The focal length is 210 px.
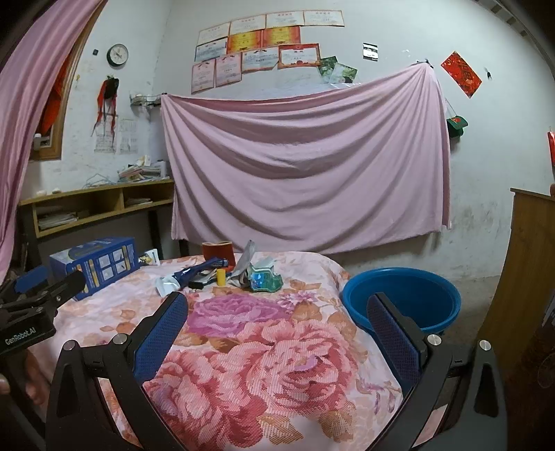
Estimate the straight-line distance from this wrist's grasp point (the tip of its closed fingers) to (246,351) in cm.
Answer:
11.3

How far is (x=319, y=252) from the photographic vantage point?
4.019ft

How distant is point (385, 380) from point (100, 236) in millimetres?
1526

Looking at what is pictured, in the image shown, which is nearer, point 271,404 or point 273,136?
point 271,404

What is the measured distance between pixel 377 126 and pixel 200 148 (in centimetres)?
110.0

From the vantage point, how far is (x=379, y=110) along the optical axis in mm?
1006

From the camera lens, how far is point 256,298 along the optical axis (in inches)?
12.44

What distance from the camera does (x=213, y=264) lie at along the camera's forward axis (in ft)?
1.243

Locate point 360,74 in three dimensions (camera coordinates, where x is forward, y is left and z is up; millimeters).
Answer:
(1001, -540, 993)

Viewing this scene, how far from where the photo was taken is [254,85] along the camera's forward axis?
1155 millimetres

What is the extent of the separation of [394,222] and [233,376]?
121.0 cm

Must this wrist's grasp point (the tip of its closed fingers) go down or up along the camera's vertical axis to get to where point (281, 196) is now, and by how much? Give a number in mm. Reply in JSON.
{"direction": "up", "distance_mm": 240}

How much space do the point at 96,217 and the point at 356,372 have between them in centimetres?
109.6

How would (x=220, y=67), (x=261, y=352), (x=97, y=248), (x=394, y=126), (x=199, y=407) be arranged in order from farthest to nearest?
(x=220, y=67), (x=394, y=126), (x=97, y=248), (x=261, y=352), (x=199, y=407)

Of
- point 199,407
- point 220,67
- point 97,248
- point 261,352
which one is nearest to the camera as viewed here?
point 199,407

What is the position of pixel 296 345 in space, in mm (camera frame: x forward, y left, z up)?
(206, -23, -123)

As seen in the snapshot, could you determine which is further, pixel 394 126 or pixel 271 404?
pixel 394 126

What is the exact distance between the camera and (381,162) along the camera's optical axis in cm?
107.8

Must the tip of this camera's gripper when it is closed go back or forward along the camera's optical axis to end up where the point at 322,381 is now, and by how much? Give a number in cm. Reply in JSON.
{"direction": "forward", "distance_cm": 2.3}

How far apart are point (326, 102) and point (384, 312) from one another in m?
1.284

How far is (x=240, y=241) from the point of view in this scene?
1.280 metres

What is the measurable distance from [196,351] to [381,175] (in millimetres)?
1216

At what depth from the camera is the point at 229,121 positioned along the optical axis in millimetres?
1178

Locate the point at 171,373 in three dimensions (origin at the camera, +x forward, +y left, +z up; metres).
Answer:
(0.150, 0.097, -0.133)

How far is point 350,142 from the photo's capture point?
1084 mm

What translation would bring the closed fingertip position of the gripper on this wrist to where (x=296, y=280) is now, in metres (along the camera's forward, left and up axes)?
(0.256, -0.038, -0.053)

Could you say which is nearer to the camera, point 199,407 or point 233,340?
point 199,407
